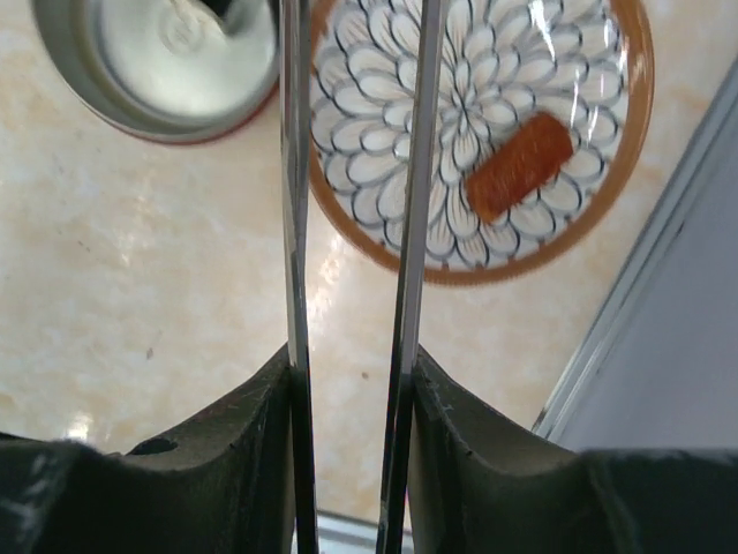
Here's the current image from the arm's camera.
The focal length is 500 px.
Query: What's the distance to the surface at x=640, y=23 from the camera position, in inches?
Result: 10.6 in.
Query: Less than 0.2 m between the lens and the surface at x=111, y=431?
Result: No.
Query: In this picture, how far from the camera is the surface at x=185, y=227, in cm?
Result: 30.1 cm.
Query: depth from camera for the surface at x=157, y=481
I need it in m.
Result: 0.042 m.
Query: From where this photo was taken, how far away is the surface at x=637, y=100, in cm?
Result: 28.6 cm.
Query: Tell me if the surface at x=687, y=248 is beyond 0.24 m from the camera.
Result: Yes.
